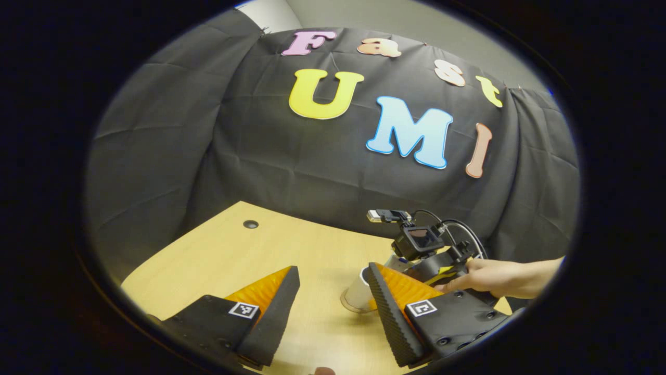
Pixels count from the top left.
For this image, is the round coaster located at 347,306 less than 20 cm away from the camera? no
For this image, is the surface at 195,241 less than 20 cm away from the camera? no
For this image, is the surface at 272,262 less than 90 cm away from the camera? yes
For this image, is the surface at 279,110 less than 30 cm away from the camera? no
